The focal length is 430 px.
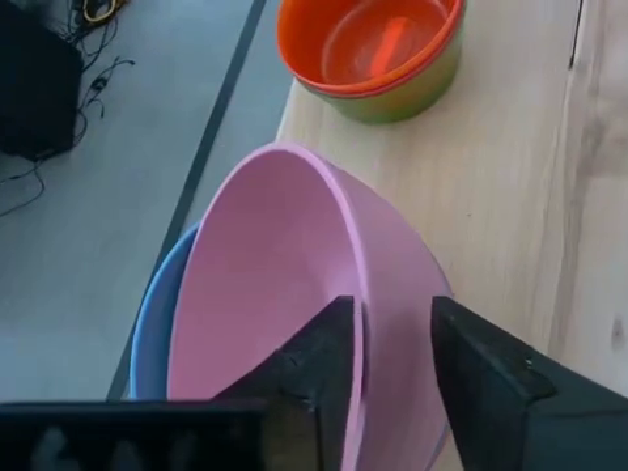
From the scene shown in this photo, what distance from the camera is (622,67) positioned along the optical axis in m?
0.364

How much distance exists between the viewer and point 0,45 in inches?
77.99

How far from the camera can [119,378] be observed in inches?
65.40

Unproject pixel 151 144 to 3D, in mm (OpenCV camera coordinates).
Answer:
(-715, -402, 1951)

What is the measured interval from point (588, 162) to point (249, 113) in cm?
153.1

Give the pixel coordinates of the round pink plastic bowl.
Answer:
[305,295]

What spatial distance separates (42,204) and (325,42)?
2.300 metres

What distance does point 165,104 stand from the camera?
1.983 metres

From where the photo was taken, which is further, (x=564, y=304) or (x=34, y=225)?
(x=34, y=225)

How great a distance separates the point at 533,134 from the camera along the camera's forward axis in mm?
241

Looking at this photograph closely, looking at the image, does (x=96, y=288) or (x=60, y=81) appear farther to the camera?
(x=60, y=81)

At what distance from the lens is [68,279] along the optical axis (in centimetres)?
194.8

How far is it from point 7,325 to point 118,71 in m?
1.312

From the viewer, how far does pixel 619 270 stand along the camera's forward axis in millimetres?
322

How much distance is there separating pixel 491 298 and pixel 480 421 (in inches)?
6.71

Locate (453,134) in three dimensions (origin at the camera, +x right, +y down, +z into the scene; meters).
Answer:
(0.089, -0.065, 0.263)

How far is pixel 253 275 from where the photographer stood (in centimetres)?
22.5

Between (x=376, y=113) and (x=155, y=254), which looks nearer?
(x=376, y=113)
